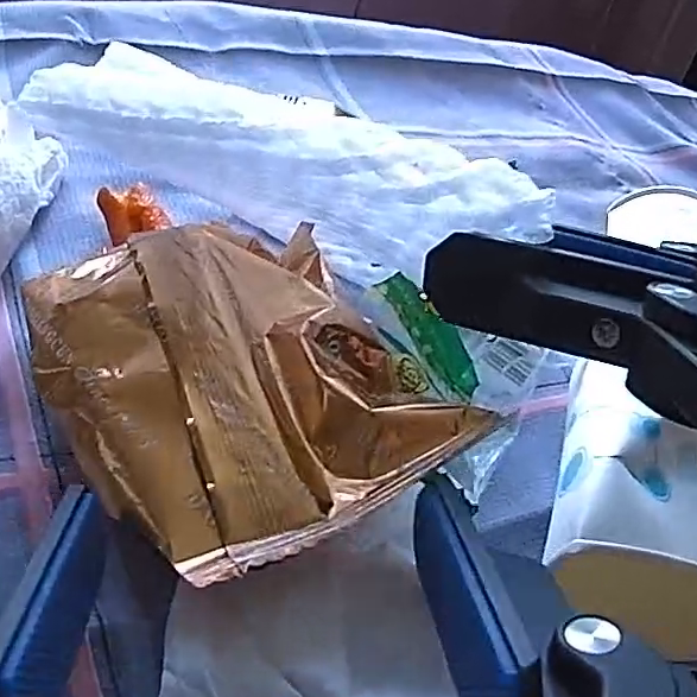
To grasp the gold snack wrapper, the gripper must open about 6 cm.
